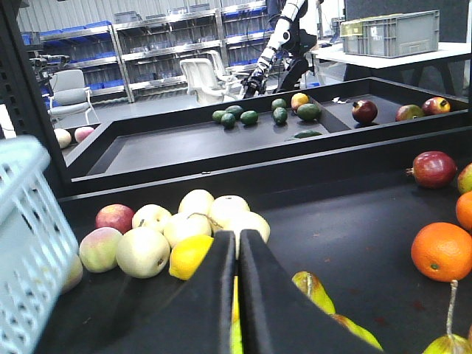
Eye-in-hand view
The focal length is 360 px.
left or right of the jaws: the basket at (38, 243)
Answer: With respect to the fingers, the basket at (38, 243) is located on the left.
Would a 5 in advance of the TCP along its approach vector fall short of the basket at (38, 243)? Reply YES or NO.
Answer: YES
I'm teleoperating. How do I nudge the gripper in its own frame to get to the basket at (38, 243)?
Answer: Measured from the fingertips in gripper coordinates, the basket at (38, 243) lies 8.7 in left, 6.5 in down and 10.5 in forward.
